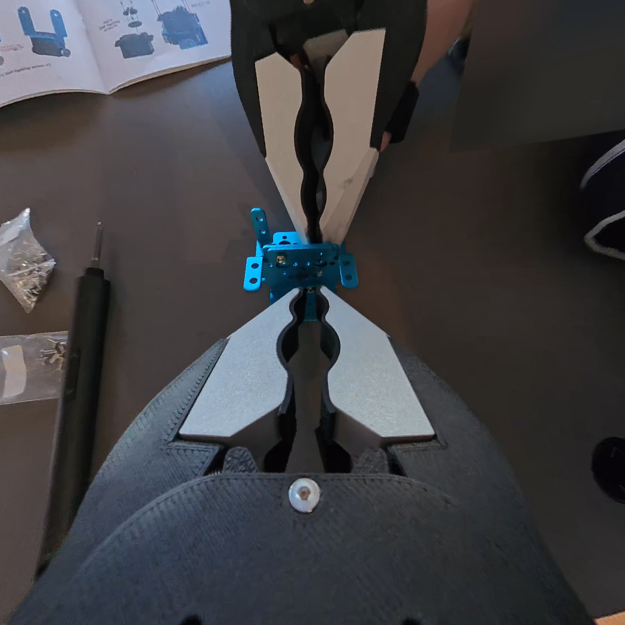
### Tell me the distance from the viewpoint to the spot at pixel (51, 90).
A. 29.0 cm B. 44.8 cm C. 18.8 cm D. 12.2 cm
C

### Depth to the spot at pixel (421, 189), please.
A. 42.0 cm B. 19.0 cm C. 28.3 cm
B

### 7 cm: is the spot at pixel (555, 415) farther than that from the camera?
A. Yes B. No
A

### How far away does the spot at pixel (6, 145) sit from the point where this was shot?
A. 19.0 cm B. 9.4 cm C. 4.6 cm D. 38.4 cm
A

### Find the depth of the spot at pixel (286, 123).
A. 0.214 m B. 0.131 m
B

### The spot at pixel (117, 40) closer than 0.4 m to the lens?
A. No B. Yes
B

